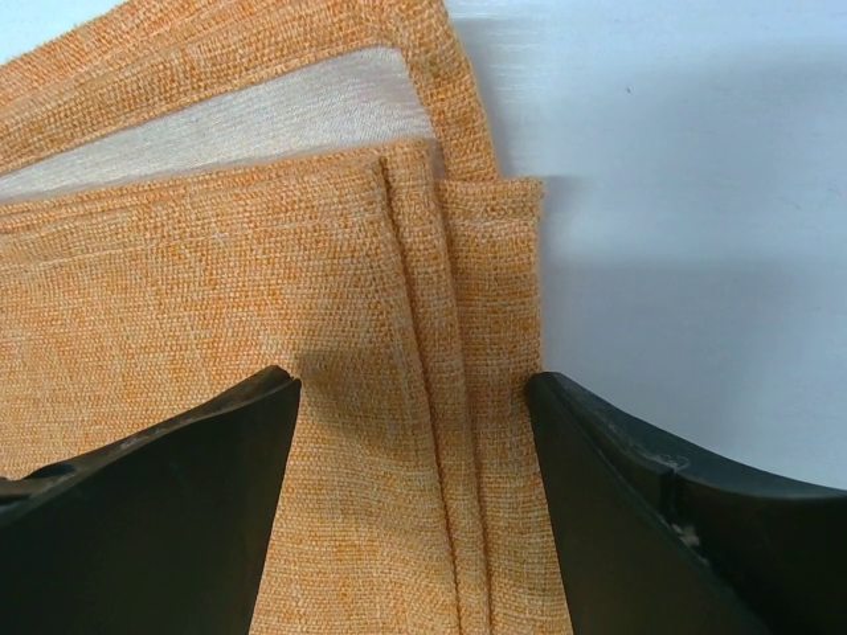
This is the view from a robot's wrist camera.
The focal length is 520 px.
The straight-line distance between the gripper tips and the cloth near 368,274 is 3 cm.
